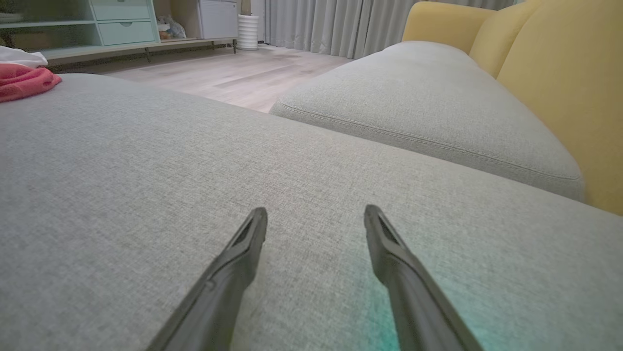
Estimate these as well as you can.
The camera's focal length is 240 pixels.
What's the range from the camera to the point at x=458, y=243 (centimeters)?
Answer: 12.3 centimeters
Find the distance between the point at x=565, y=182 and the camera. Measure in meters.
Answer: 0.333 meters
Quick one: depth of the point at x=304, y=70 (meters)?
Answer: 2.316 meters
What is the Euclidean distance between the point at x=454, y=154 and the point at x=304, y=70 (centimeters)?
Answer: 228.7 centimeters
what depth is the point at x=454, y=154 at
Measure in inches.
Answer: 14.1 inches
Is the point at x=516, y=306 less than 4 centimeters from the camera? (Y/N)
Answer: N
